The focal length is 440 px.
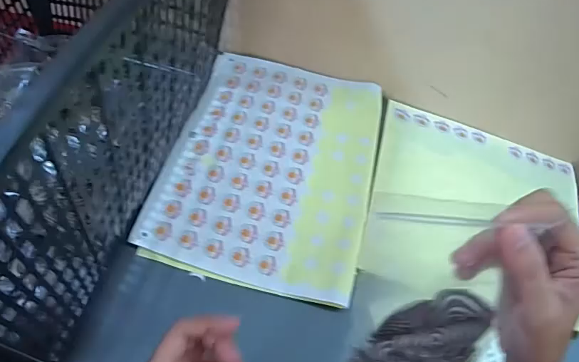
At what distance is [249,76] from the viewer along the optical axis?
0.615 meters

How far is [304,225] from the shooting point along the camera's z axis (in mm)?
499

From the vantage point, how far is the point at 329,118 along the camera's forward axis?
23.22 inches

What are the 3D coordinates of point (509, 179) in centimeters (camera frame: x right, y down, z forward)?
(31.7, 0.1, 57.7)

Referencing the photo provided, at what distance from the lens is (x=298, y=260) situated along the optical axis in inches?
18.75

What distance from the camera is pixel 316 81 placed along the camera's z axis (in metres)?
0.629

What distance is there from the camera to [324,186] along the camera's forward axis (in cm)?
53.0

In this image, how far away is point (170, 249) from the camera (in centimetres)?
46.5

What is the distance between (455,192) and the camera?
0.548m

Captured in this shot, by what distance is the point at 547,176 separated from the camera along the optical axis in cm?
58.6
